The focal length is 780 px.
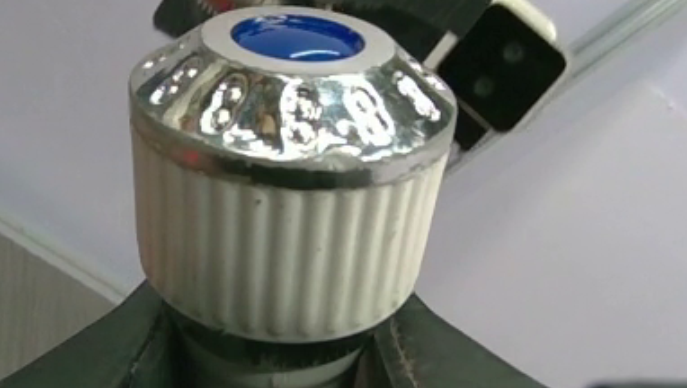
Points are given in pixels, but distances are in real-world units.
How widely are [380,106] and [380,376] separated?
0.031 meters

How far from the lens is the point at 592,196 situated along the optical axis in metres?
0.826

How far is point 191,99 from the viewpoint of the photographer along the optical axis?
8.6 cm

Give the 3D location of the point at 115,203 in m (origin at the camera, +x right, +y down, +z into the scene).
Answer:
(-0.261, 0.011, 0.873)

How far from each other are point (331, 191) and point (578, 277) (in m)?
0.750

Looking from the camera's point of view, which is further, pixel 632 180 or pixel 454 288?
pixel 454 288

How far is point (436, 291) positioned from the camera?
878mm

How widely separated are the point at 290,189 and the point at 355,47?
0.024 metres

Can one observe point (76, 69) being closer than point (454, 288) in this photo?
Yes

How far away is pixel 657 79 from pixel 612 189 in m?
0.135

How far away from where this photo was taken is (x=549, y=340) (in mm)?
777

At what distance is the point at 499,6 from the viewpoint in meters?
0.306

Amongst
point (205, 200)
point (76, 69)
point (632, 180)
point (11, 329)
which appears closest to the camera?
point (205, 200)

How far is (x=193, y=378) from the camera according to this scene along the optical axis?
0.104 meters

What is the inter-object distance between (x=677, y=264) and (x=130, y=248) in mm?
591

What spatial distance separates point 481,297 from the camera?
33.11 inches

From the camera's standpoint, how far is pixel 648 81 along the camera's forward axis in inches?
33.73

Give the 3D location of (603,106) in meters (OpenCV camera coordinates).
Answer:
(0.284, -0.096, 0.873)

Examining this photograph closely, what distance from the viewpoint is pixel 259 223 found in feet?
0.278

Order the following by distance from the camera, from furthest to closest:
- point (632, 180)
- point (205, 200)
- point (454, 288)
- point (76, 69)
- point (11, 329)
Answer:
point (454, 288) > point (632, 180) > point (76, 69) > point (11, 329) > point (205, 200)

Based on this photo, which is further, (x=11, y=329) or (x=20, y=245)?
(x=20, y=245)

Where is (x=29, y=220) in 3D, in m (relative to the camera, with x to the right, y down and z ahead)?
(-0.351, 0.029, 0.847)
